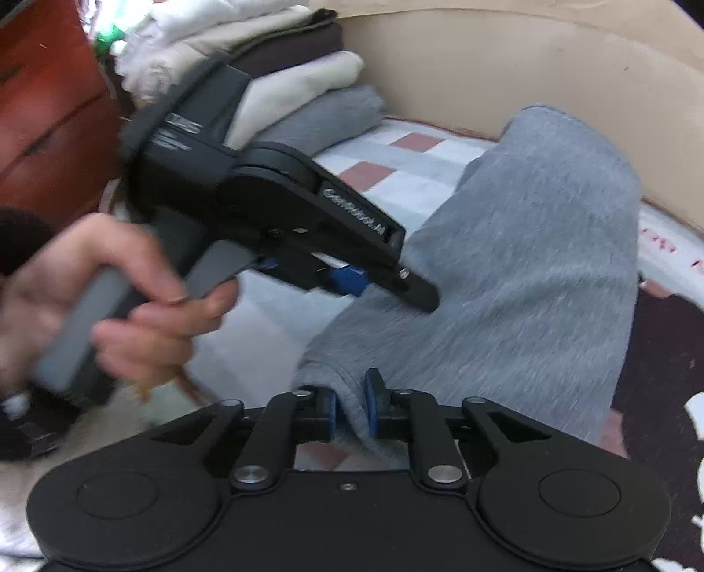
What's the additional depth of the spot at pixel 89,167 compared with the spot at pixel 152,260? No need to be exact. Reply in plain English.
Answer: Subtracting the depth of the spot at pixel 152,260 from that of the spot at pixel 89,167 gives 14 inches.
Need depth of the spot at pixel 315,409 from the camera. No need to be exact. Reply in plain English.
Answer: The distance from the camera to the spot at pixel 315,409 comes out to 4 inches.
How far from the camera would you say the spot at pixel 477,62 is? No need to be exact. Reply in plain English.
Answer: From the lens, the spot at pixel 477,62 is about 15 inches away.
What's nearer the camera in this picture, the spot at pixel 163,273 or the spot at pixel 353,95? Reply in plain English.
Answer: For the spot at pixel 163,273 versus the spot at pixel 353,95, closer to the camera is the spot at pixel 163,273.
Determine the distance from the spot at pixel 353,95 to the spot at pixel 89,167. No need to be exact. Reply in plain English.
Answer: The direct distance between the spot at pixel 353,95 and the spot at pixel 89,167 works out to 22 inches.
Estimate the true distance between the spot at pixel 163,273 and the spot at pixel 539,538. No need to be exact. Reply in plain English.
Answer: The real-world distance between the spot at pixel 163,273 and the spot at pixel 539,538 is approximately 6 inches.
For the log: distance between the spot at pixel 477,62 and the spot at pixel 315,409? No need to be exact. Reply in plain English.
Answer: In the real scene, the spot at pixel 477,62 and the spot at pixel 315,409 are separated by 21 inches, point to point.
